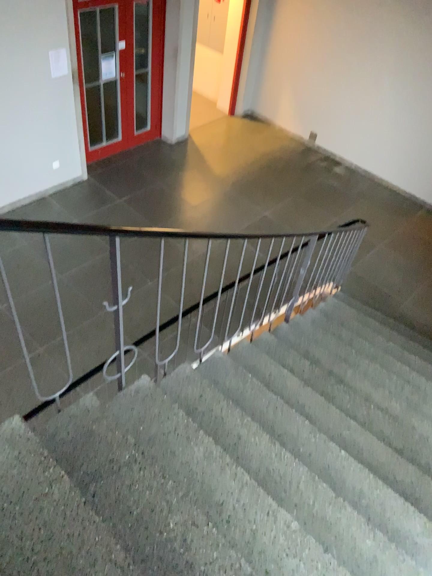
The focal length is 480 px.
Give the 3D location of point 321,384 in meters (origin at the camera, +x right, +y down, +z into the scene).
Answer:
(0.69, 0.66, 3.09)

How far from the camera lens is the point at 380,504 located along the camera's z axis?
2242 millimetres

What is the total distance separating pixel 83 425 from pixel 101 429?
7 centimetres

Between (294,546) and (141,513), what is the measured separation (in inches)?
23.7

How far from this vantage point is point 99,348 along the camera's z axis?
449cm

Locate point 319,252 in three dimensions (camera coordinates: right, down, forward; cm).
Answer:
(83, -24, 380)

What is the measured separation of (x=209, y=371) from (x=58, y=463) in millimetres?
1136

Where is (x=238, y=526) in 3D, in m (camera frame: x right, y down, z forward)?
(0.09, 0.92, 1.81)

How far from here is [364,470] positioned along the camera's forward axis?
244 centimetres

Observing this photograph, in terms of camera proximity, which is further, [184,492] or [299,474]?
[299,474]

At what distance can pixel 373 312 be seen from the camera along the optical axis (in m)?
4.92

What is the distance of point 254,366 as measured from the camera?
9.60ft

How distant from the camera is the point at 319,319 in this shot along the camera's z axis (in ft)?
13.4

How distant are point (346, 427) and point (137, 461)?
54.8 inches

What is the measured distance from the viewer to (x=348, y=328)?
420 centimetres

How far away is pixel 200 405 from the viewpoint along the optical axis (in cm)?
235

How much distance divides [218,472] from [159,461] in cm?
26

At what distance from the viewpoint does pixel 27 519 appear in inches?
58.0

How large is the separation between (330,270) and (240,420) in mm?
2138
